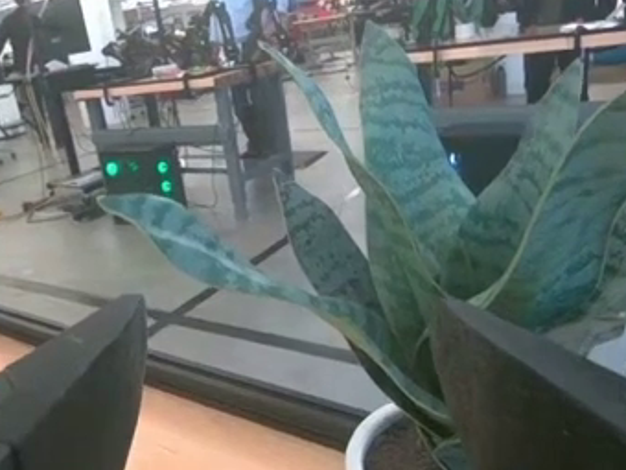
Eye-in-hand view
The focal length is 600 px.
Operator: Between the surface at (x=65, y=74) and the surface at (x=249, y=144), what's the distance, in m?
Robot: Around 1.24 meters
Operator: Between the surface at (x=91, y=360) and the surface at (x=488, y=30), what's the distance, in m?
Robot: Around 3.26 meters
Operator: Between the surface at (x=579, y=452) and the surface at (x=120, y=161), what's the distance, in m?
Robot: Around 3.68 meters
